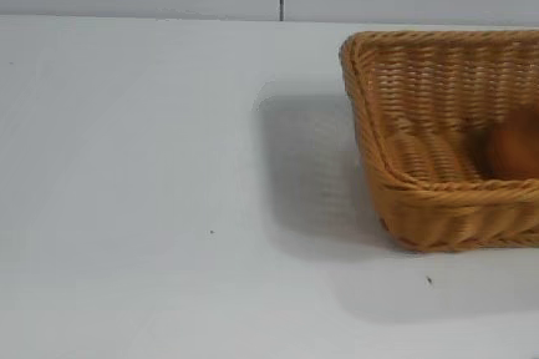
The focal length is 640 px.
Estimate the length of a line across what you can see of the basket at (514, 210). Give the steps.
Real size ≈ 17.7 cm
Opposite edges: (525, 30), (530, 246)
Apparent size = sqrt((530 - 525)^2 + (246 - 30)^2) = 216 px
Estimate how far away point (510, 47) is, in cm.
51.8
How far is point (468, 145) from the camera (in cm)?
54.6
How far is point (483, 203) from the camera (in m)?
0.40
